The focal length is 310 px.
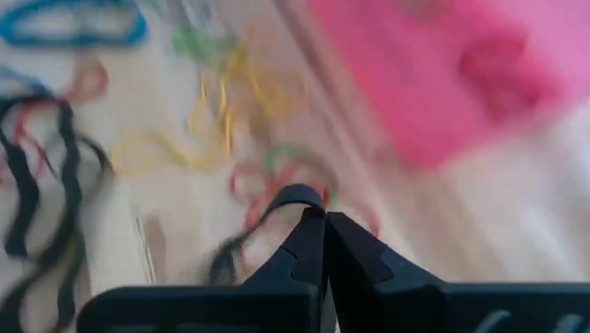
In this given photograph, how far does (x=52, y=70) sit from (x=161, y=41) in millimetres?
105

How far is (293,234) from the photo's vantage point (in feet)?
0.28

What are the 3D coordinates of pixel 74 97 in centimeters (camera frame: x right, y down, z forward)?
(-20.0, -6.3, 27.7)

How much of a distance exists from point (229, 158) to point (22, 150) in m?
0.18

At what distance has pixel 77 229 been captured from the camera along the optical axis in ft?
0.75

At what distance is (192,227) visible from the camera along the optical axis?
227 millimetres

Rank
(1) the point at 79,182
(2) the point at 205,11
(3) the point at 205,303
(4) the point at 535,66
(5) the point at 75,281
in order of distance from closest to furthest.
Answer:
(3) the point at 205,303, (5) the point at 75,281, (1) the point at 79,182, (4) the point at 535,66, (2) the point at 205,11

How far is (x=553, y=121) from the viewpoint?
25.0 cm

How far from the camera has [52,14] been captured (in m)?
0.32

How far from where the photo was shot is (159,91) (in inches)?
10.87

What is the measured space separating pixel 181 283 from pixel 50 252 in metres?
0.10

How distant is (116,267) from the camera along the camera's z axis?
218 mm

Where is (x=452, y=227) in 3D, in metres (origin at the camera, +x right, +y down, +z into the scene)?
(0.115, 0.044, 0.220)

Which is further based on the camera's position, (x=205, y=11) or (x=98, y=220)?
(x=205, y=11)

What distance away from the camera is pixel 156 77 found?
0.926 ft

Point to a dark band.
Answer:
(285, 200)

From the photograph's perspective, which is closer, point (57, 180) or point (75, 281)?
point (75, 281)

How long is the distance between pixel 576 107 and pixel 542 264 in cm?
14.4
